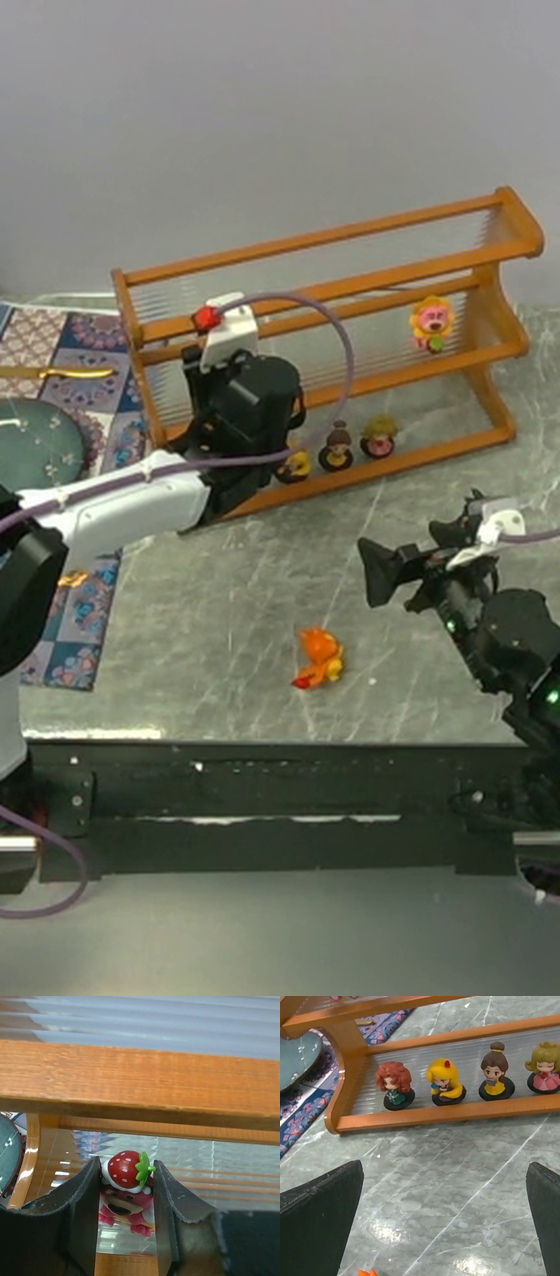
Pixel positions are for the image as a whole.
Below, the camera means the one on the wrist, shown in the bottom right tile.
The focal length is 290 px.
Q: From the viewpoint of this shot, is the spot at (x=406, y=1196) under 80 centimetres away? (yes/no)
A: yes
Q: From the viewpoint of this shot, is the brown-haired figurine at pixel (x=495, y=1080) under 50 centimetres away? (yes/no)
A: yes
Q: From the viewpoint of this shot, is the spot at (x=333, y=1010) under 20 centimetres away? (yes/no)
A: no
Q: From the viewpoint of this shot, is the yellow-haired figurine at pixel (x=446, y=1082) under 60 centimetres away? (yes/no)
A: yes
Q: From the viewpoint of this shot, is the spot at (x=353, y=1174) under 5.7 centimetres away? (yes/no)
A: no
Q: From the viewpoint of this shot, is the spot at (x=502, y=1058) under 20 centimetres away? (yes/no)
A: no
